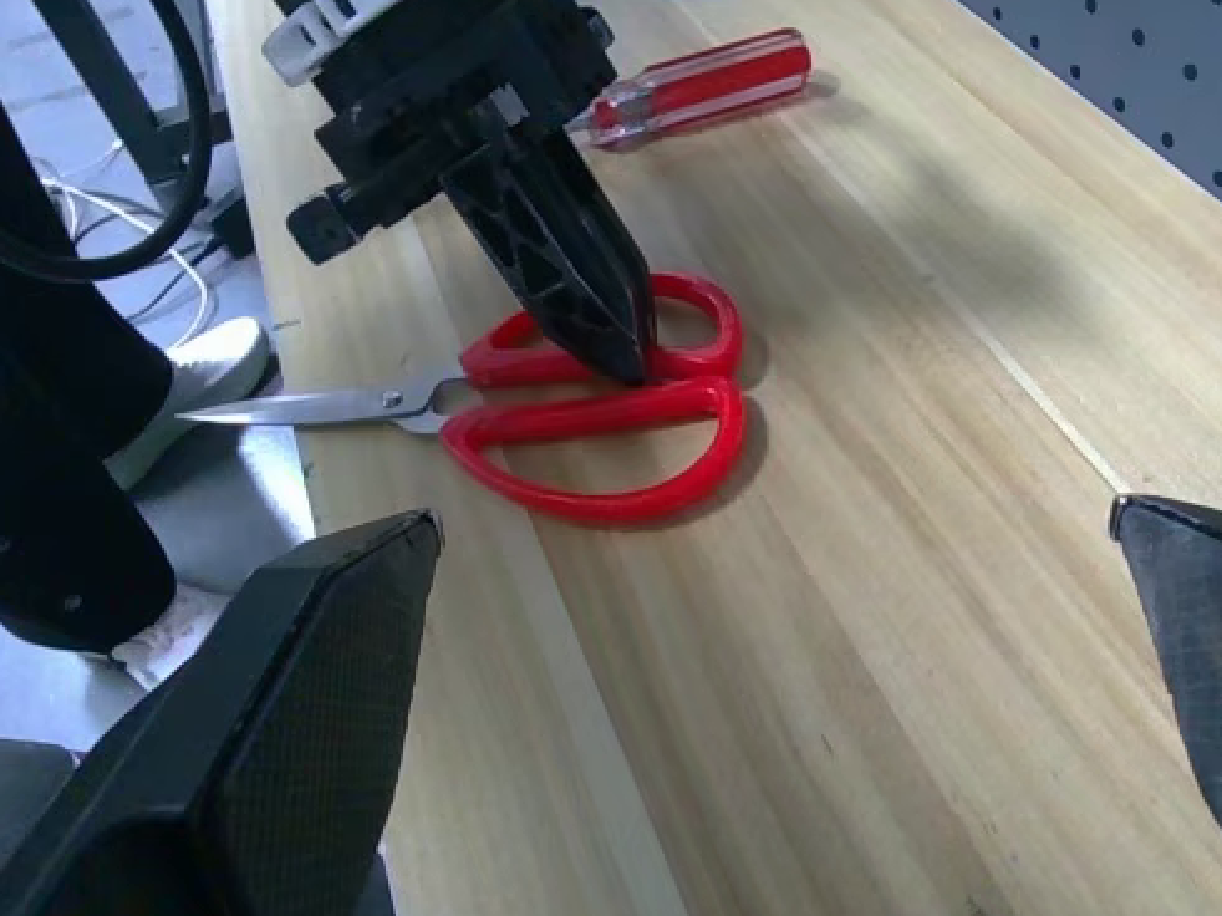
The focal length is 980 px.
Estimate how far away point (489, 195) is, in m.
0.242
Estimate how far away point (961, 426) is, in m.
0.260
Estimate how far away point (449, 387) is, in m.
0.286
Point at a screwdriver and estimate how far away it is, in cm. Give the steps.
Location: (705, 88)
Endpoints: (585, 121), (809, 57)
Size in the image = √((809 - 585)² + (121 - 57)²) = 233 px
Real size ≈ 8.5 cm
Depth = focal length · real size / size in the image = 980 · 8.5 / 233 = 35.8 cm
